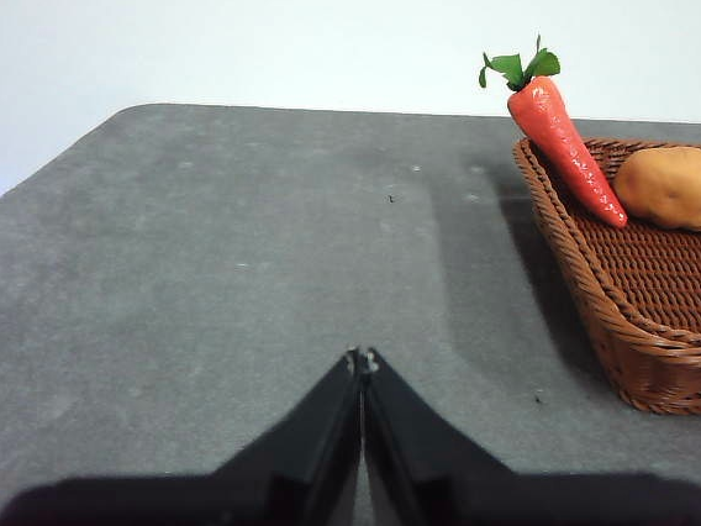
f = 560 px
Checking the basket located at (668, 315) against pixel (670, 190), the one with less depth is the basket located at (668, 315).
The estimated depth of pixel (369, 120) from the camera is 724 mm.
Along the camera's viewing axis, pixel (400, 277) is 401 mm out.
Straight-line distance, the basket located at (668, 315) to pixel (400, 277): 173 mm.
